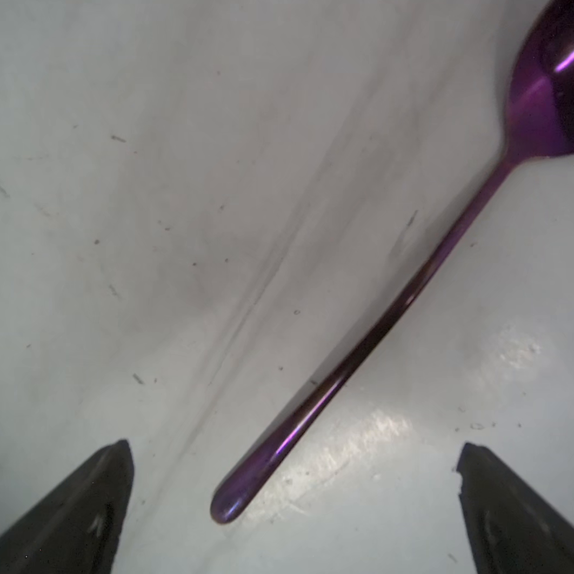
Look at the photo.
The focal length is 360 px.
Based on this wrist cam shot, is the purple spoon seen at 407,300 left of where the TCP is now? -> nope
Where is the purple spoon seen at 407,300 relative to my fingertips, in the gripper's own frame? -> right 0.036m; up 0.025m; forward 0.036m
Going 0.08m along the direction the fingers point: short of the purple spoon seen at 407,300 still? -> nope
